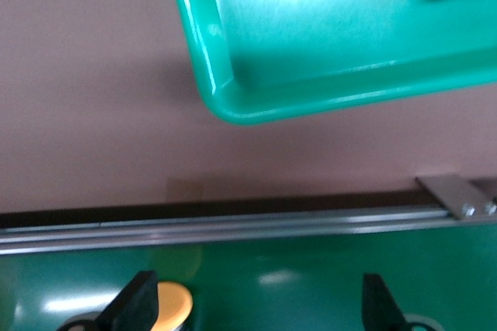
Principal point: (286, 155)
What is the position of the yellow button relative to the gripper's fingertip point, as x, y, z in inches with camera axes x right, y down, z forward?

(-2.4, 1.3, 2.4)

